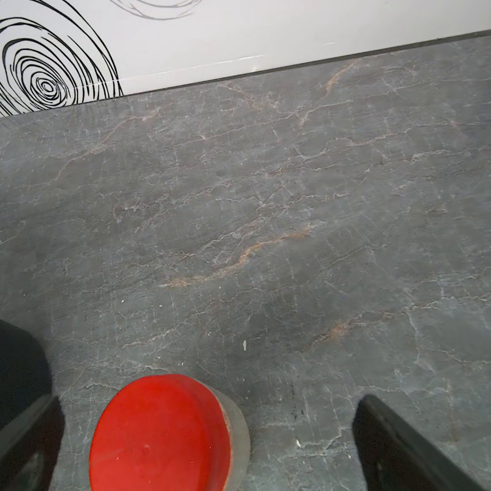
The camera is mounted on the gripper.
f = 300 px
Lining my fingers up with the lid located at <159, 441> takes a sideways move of 2.5cm left.
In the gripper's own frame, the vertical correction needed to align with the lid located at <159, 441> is 6.1cm down.
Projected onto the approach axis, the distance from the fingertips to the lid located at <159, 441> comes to 2.8cm.
